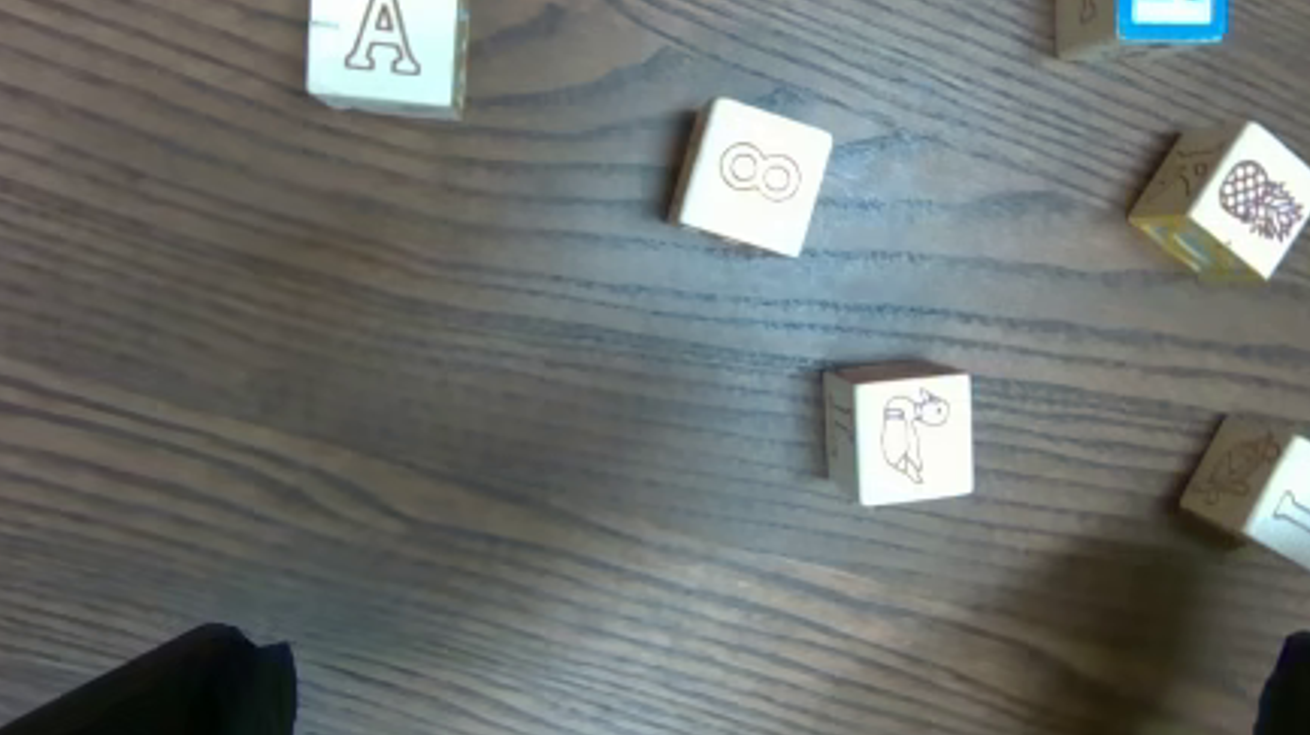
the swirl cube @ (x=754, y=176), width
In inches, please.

1.3

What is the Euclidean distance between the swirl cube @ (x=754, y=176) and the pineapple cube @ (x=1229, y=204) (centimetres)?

12.4

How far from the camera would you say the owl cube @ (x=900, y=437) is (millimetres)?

239

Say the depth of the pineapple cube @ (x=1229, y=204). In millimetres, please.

250

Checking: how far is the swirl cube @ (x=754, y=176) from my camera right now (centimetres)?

22.6

